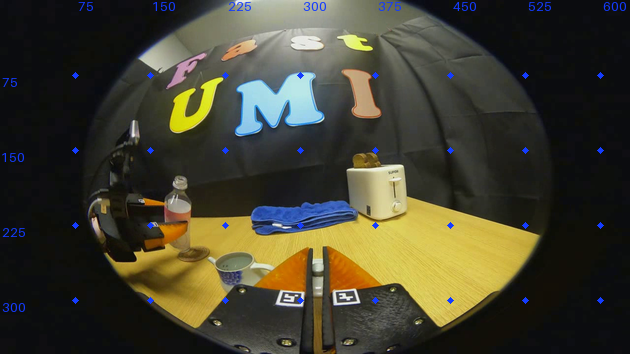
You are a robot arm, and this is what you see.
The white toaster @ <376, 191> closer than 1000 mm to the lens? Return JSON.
{"result": true}
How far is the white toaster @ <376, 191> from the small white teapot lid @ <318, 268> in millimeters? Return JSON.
{"result_mm": 338}
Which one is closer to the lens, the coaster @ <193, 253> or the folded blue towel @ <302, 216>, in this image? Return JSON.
{"result": "coaster"}
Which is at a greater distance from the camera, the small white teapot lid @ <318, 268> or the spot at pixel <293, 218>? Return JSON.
{"result": "spot at pixel <293, 218>"}
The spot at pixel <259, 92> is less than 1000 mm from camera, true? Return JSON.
{"result": true}
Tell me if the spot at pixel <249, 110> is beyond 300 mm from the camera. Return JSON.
{"result": true}
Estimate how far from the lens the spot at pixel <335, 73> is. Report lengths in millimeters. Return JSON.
{"result_mm": 605}
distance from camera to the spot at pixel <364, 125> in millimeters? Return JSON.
{"result_mm": 633}
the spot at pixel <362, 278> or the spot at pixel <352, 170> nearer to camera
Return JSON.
{"result": "spot at pixel <362, 278>"}
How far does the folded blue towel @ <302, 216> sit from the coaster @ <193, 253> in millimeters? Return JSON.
{"result_mm": 338}
